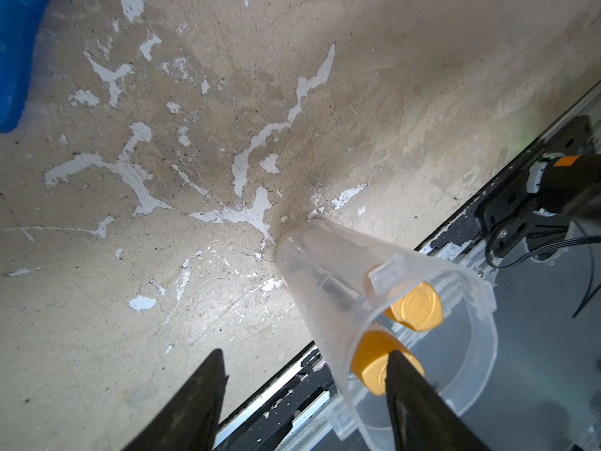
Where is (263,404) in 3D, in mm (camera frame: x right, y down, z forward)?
(-35, 160, 244)

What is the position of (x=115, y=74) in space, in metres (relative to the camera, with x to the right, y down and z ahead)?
(-0.122, -0.093, 0.168)

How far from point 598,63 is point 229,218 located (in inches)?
19.31

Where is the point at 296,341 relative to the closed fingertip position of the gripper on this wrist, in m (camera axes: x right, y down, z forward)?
(-0.006, 0.055, 0.149)

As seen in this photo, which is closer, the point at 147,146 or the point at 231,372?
the point at 147,146

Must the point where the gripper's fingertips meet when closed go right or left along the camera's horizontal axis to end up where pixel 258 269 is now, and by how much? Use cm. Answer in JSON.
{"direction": "left", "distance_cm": 3.8}

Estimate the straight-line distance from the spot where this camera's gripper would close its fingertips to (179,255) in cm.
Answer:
14.4

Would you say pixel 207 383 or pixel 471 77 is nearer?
pixel 207 383

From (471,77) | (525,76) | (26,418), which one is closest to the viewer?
(26,418)

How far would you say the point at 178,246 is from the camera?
0.650ft

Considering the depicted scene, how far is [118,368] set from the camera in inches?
7.87

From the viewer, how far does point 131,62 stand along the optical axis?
170mm

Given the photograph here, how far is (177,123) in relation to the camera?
0.604 ft

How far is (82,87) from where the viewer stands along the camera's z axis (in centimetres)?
16.5

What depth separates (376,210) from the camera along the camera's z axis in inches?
9.73

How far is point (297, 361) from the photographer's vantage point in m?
0.25

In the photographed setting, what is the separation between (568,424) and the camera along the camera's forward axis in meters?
0.44

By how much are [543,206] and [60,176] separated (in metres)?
0.47

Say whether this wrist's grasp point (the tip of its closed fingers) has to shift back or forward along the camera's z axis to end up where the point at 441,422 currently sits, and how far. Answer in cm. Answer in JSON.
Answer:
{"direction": "back", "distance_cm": 3.3}

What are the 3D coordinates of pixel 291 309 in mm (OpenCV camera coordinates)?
(-8, 74, 238)

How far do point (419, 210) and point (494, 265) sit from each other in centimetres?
13.2

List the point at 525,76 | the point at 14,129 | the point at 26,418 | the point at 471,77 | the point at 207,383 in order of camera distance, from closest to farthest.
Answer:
1. the point at 207,383
2. the point at 14,129
3. the point at 26,418
4. the point at 471,77
5. the point at 525,76

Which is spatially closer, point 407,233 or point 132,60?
point 132,60

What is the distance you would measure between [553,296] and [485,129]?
26.5 cm

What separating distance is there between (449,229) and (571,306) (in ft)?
0.94

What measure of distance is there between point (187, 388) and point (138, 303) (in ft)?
0.50

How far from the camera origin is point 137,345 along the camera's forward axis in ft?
0.66
